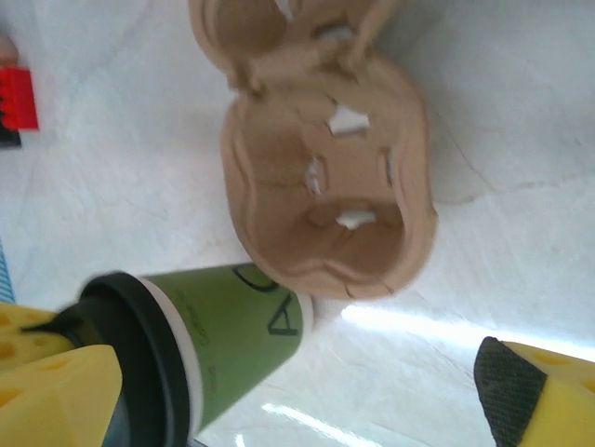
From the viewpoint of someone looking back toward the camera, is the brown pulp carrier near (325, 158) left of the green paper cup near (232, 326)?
yes
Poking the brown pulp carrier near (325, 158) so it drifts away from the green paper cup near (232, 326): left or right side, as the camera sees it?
left
